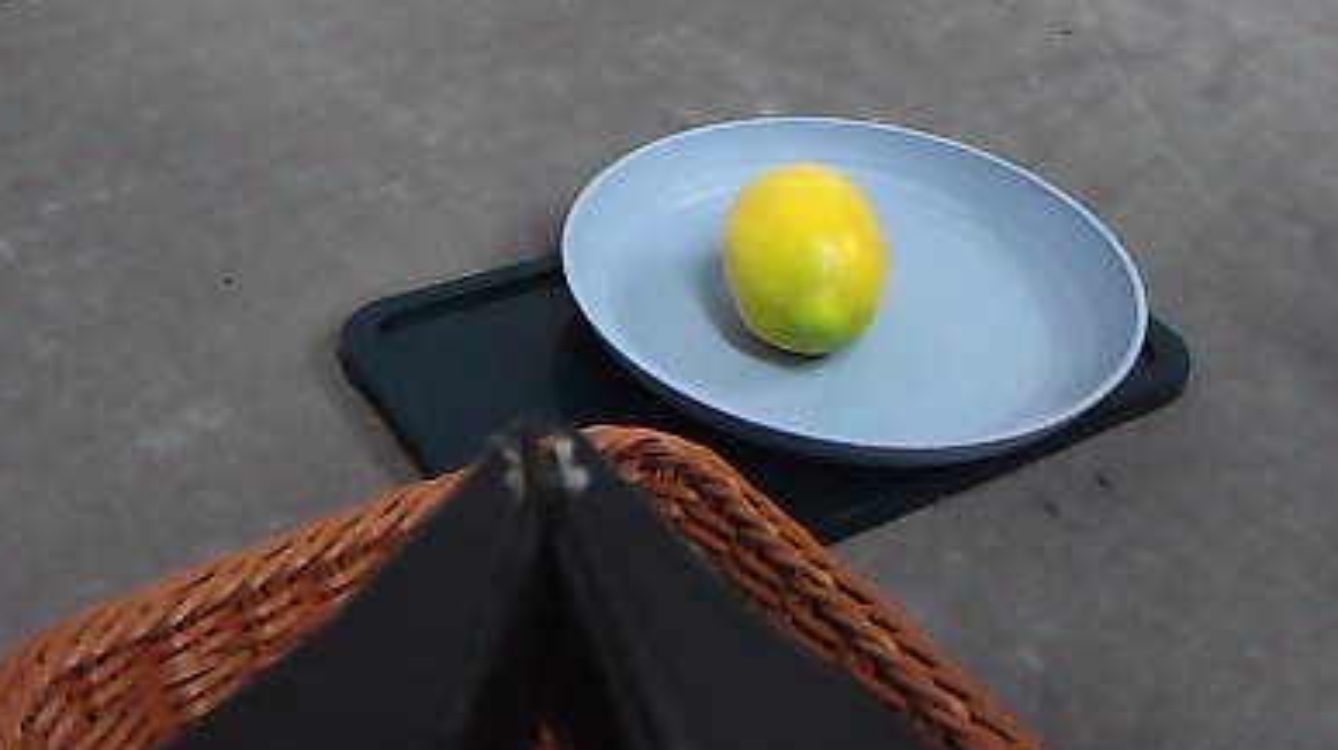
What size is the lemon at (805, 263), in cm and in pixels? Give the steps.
Physical size ~ 6.5 cm
Edge pixels: (805, 164), (805, 354)
Size in the image = 354 - 164 = 190 px
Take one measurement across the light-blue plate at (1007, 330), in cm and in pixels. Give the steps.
Physical size ~ 20.2 cm
Edge pixels: (569, 219), (1133, 360)
Size in the image = sqrt((1133 - 569)**2 + (360 - 219)**2) = 581 px
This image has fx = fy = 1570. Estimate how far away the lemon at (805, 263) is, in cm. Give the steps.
Distance = focal length * physical size / size in the image = 1570 * 6.5 / 190 = 53.7 cm
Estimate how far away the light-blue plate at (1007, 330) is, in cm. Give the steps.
Distance = focal length * physical size / size in the image = 1570 * 20.2 / 581 = 54.6 cm
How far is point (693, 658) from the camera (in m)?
0.09
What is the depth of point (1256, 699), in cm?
42.8
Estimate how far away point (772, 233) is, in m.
0.52
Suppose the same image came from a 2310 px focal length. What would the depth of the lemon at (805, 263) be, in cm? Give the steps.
Distance = focal length * physical size / size in the image = 2310 * 6.5 / 190 = 79.0 cm
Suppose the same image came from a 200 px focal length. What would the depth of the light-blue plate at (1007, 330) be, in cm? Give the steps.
Distance = focal length * physical size / size in the image = 200 * 20.2 / 581 = 7.0 cm
